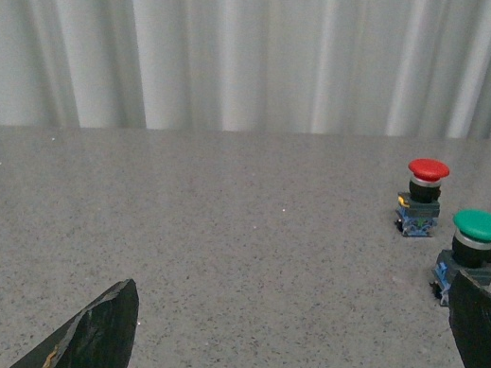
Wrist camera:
In which direction and by how much should the end effector translate sideways to align with the red button near [423, 197]?
Best guess: 16.2 cm right.
Are my finger tips less than 10 cm off from the green button near [472, 251]? Yes or no?
no
How far does the camera sit from the red button near [423, 197]?
Maybe 37.5 cm.
